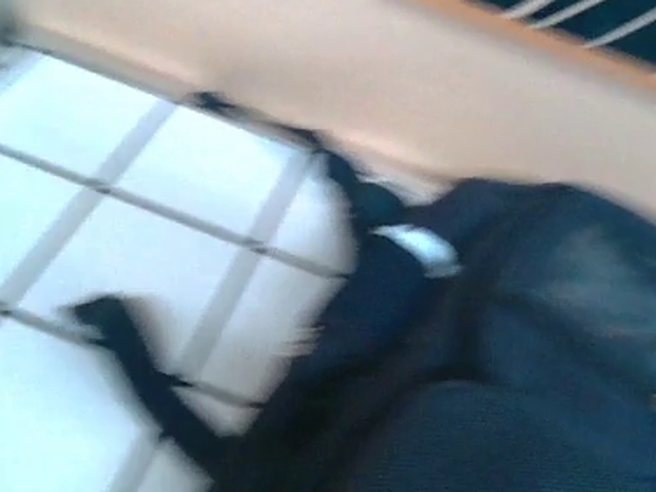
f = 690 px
Query: Guess how far the dark strap seen at 150,382 is from the lens.
a: 641 mm b: 165 mm c: 325 mm d: 84 mm
Result: c: 325 mm
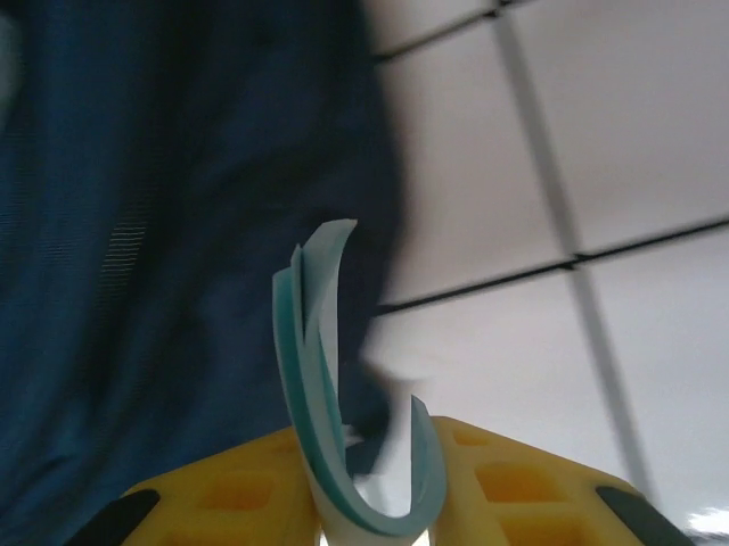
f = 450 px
Query: Guess how far the spot at 222,469 is from the lens.
a: 132 mm b: 71 mm c: 38 mm d: 245 mm
Result: b: 71 mm
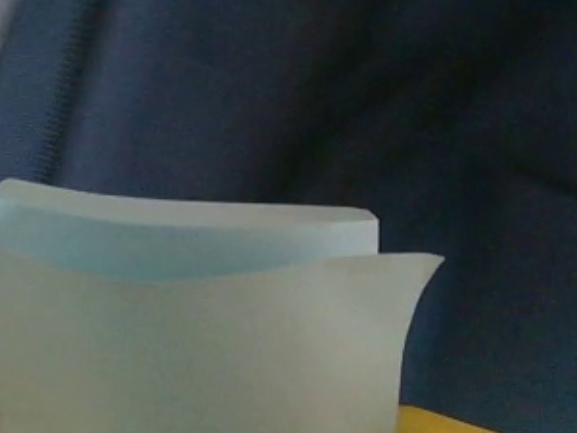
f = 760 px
Query: Guess how far the spot at 531,188 is from the lens.
a: 170 mm b: 359 mm
Result: a: 170 mm
